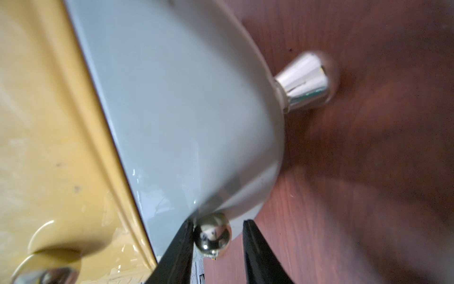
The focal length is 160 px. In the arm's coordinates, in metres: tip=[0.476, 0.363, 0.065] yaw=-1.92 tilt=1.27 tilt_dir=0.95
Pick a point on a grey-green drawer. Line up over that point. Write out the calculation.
Grey-green drawer: pixel (184, 111)
Where the gripper would land: (221, 230)
Offset right in the image ≈ 0.021 m (as if seen from straight overhead; perspective puts the point's pixel left of the landing spot)
Offset up in the image ≈ 0.066 m
Image right, in the arm's axes = (cos(yaw), sin(yaw)) = (cos(-1.92), sin(-1.92)) = (-0.342, -0.940)
Image up, in the arm's axes = (-sin(yaw), cos(yaw)) = (0.940, -0.342)
Move = offset right × image right + offset up × image up = 0.021 × (-0.342, -0.940) + 0.066 × (0.940, -0.342) = (0.055, -0.042) m
Goal = tip + move = (0.476, 0.363) + (0.055, -0.042) = (0.531, 0.321) m
Length of the move = √(0.055² + (-0.042)²) = 0.069 m
Lined up before moving (within 0.02 m)? 0.069 ≥ 0.02, so no
